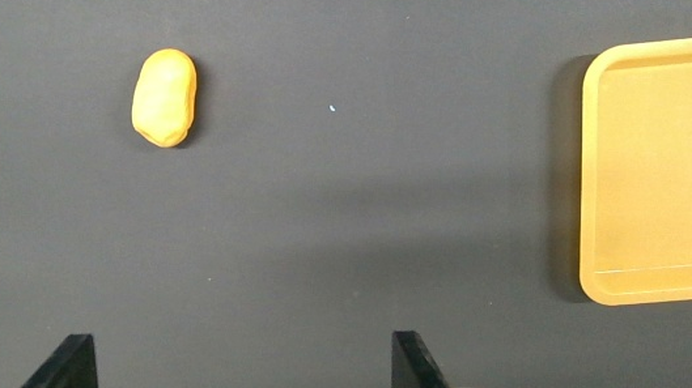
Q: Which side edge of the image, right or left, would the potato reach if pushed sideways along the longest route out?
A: right
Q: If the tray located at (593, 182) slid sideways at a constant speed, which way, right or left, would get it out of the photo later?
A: left
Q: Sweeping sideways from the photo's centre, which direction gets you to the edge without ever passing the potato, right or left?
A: right
